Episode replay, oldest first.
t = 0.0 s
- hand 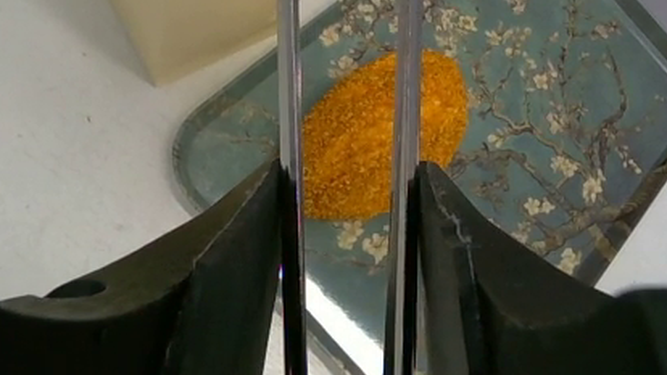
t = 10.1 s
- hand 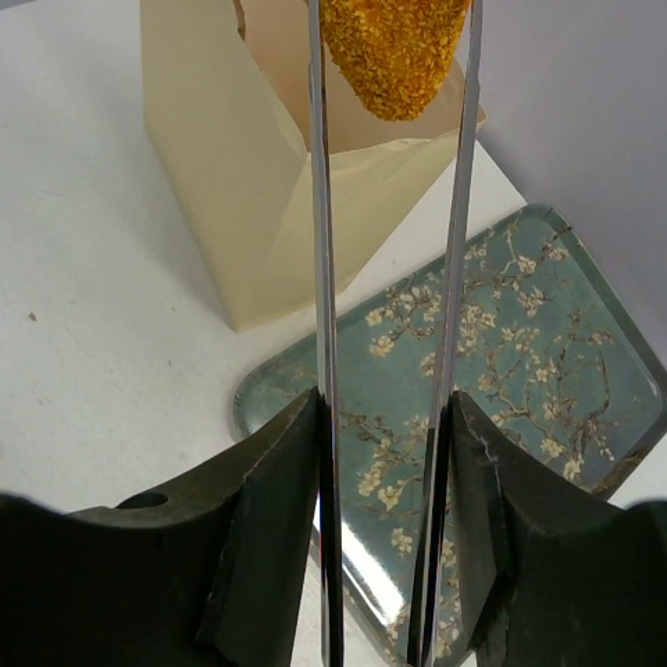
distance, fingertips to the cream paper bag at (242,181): 22 cm
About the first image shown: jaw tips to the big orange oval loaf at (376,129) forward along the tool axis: 18 cm
